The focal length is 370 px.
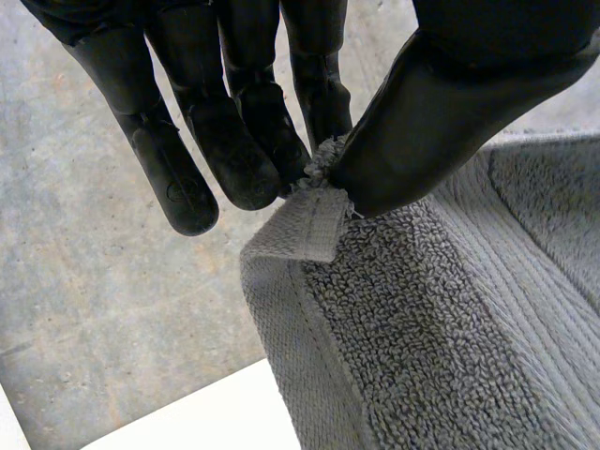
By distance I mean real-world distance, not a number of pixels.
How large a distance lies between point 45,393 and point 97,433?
0.253 ft

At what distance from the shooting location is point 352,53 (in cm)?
53.3

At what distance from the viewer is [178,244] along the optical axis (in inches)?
18.38

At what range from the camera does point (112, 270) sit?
44.7 cm

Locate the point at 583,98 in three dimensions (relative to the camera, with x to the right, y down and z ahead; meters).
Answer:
(0.502, -0.230, 0.647)

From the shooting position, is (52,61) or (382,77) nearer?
(52,61)

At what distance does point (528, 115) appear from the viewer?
2.012 feet

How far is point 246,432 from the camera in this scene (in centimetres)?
33.9

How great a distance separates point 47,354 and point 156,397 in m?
0.136

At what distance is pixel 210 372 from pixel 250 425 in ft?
0.471

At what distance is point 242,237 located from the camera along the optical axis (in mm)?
488

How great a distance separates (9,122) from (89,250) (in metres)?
0.172

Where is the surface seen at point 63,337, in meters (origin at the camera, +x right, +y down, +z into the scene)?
(-0.282, 0.130, 0.433)

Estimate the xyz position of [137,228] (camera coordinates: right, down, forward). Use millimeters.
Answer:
(-203, 0, 455)

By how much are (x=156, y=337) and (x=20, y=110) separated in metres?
0.314

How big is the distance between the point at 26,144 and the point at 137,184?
129 millimetres

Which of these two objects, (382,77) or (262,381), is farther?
(382,77)

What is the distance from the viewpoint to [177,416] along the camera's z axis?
418 millimetres

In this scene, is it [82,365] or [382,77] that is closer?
[82,365]

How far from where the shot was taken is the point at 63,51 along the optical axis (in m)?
0.437

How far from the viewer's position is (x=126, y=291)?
0.451 metres
